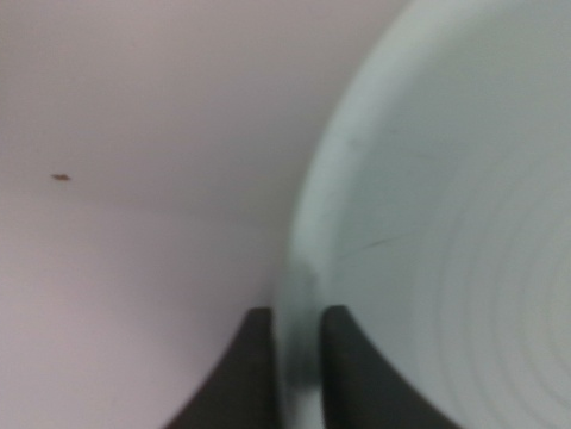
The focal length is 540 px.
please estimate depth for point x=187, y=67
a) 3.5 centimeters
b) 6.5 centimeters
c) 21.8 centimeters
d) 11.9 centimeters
d)
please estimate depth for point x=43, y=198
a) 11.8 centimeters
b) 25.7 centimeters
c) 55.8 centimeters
a)
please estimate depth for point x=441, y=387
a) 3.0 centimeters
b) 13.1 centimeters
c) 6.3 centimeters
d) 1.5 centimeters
b)
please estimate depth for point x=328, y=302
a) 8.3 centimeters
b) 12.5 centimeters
b)
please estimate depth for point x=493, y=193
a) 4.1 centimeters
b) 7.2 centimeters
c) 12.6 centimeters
c)
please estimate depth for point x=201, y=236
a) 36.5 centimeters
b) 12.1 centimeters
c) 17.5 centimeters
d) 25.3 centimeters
b)
